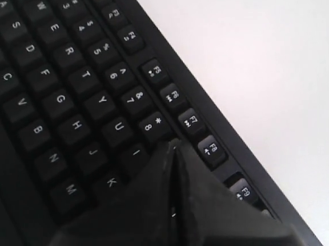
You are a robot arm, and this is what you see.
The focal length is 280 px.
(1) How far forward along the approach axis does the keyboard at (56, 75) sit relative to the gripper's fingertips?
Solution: 6.2 centimeters
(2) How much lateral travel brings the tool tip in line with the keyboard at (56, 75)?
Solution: left by 6.8 centimeters
